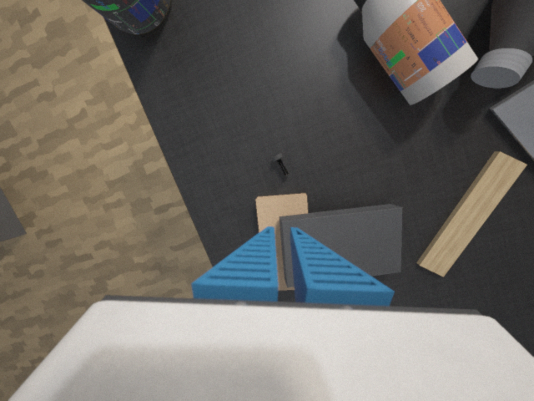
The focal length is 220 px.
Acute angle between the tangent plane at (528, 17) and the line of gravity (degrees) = 45
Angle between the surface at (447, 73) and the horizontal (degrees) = 19
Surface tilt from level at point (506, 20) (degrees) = 79
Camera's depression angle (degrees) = 78
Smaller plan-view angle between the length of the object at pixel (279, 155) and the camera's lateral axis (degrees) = 60
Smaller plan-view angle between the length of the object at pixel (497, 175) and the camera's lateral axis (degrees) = 65
